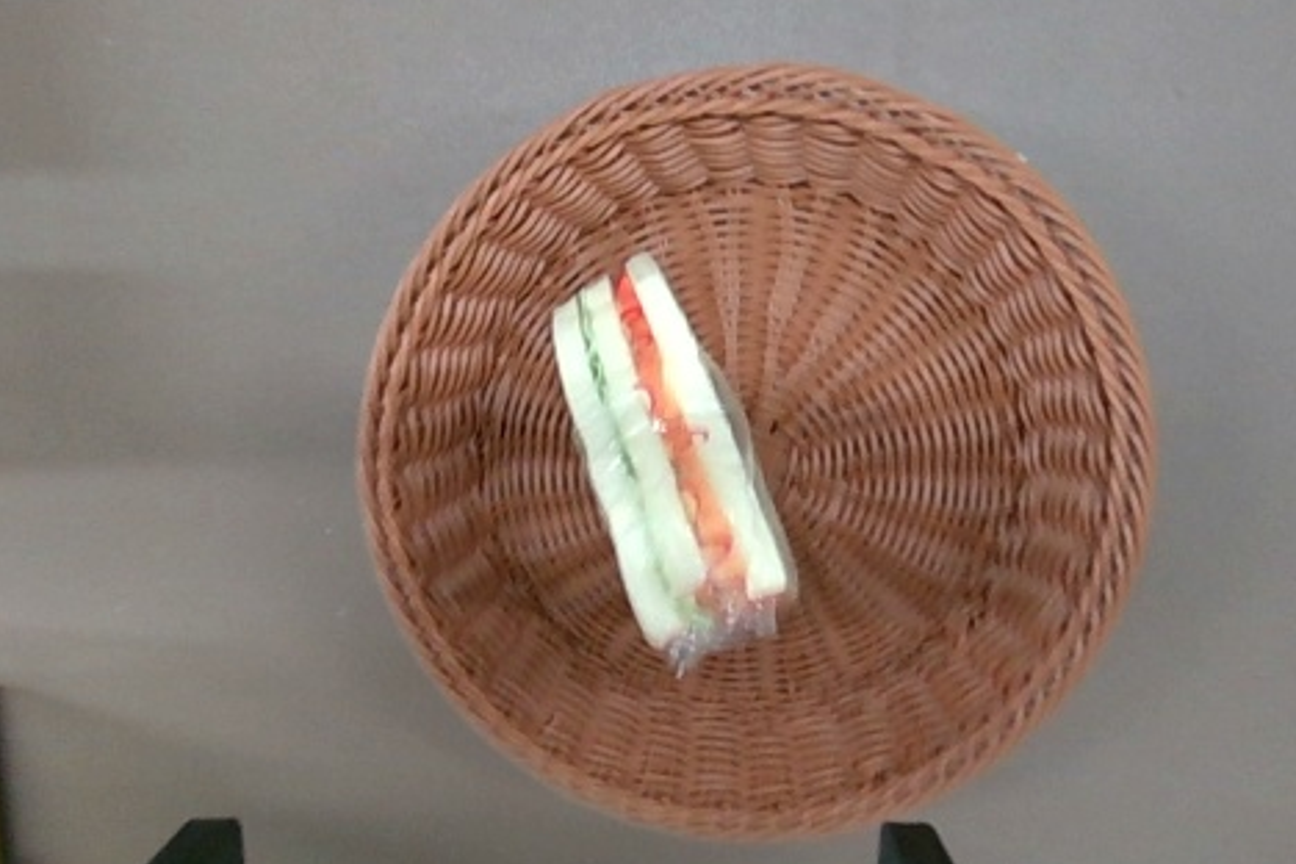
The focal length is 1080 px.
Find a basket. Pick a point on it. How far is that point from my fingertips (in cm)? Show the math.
Where the fingertips would meet: pixel (570, 837), depth ≈ 16.3 cm
Basket: pixel (948, 314), depth ≈ 41.8 cm
Ahead = object depth − fingertip depth = 41.8 − 16.3 = 25.5 cm
Right of the fingertips ≈ 12.8 cm
Down from the fingertips ≈ -12.2 cm
Straight-line distance = √(ahead² + right² + down²) = √(25.5² + 12.8² + (-12.2)²) = 31.0 cm
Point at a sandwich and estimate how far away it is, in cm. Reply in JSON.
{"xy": [668, 474], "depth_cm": 35.0}
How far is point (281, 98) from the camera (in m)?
0.431
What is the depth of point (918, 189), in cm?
38.5
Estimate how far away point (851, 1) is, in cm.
40.6
